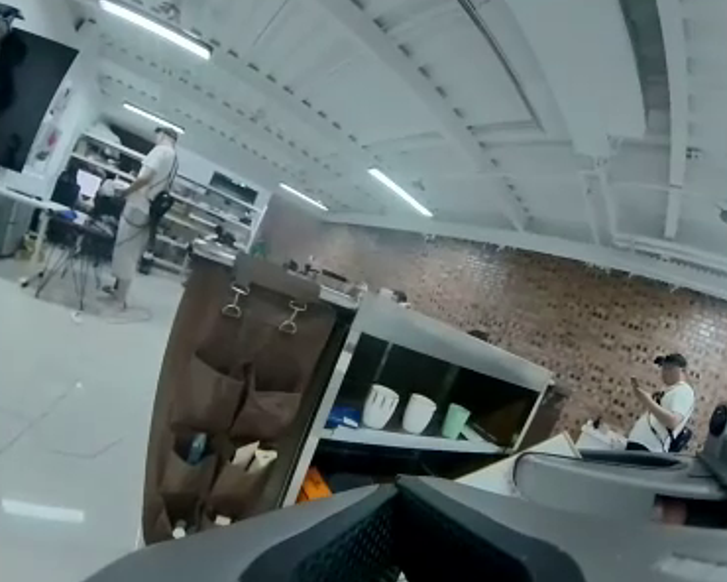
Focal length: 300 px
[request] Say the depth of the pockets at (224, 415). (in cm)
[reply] Approx. 48.9 centimeters
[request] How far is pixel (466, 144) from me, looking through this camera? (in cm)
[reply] Approx. 249.3 centimeters
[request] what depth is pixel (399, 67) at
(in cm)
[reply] Approx. 195.3 centimeters
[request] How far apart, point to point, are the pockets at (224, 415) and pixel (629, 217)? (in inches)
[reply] Approx. 128.2 inches
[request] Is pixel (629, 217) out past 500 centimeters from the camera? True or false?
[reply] False
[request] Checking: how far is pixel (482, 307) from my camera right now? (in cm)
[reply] Approx. 352.0 centimeters
